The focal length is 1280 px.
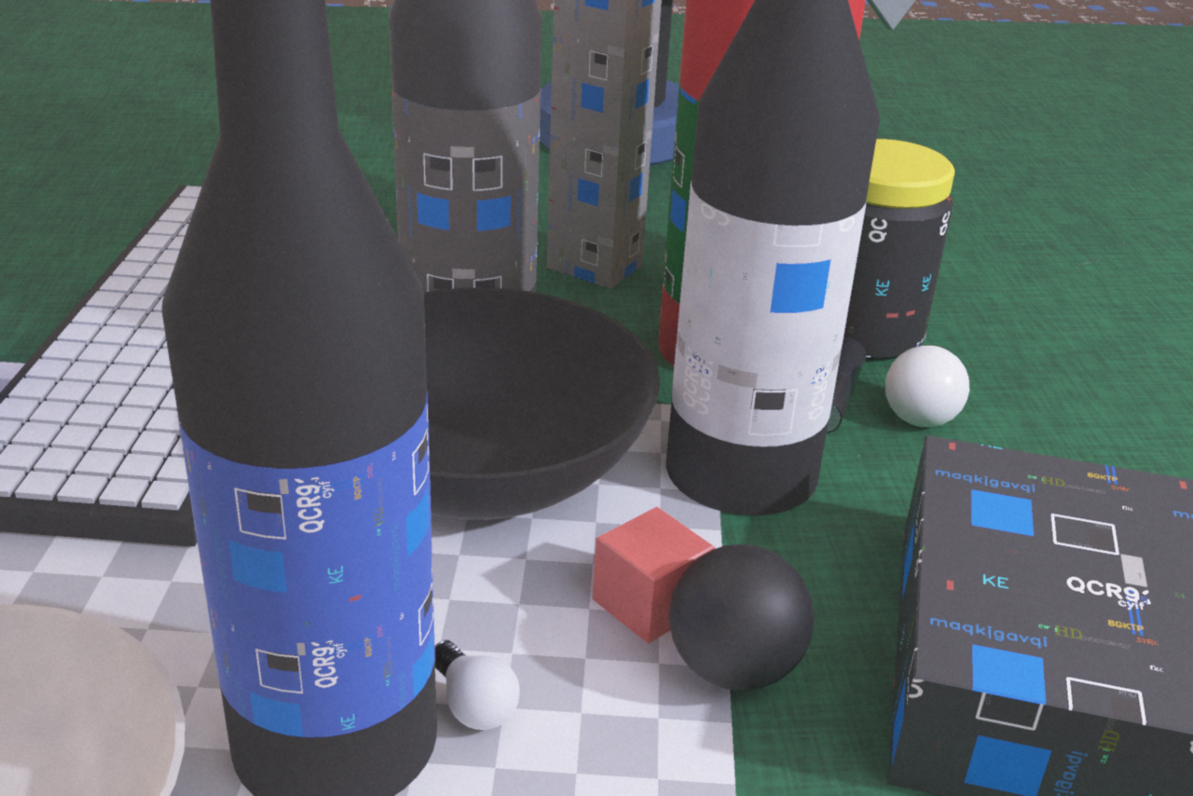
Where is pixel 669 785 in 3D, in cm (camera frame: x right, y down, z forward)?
(2.7, 14.1, 46.7)

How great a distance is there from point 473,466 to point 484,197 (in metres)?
0.139

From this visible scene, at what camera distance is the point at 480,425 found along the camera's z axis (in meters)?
0.653

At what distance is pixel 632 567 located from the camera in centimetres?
51.8

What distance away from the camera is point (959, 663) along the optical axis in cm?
45.0

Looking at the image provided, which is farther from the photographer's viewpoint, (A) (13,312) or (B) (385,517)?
(A) (13,312)

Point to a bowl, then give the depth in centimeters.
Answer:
(527,399), 66.4 centimeters

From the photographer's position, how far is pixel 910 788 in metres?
0.471

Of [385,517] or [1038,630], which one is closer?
[385,517]

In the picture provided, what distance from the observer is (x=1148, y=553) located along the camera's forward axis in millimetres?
507

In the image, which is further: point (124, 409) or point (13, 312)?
point (13, 312)

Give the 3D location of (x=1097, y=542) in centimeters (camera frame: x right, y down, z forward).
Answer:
(20.0, 5.8, 51.2)

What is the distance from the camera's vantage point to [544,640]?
52.8cm

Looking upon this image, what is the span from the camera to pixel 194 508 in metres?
0.399

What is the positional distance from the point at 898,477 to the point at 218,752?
0.347m

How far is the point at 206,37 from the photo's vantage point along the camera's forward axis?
46.54 inches

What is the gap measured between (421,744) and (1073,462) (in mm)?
304

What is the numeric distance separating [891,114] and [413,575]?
0.801m

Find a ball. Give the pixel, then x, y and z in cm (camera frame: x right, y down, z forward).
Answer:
(926, 386), at (16.9, -0.6, 65.3)
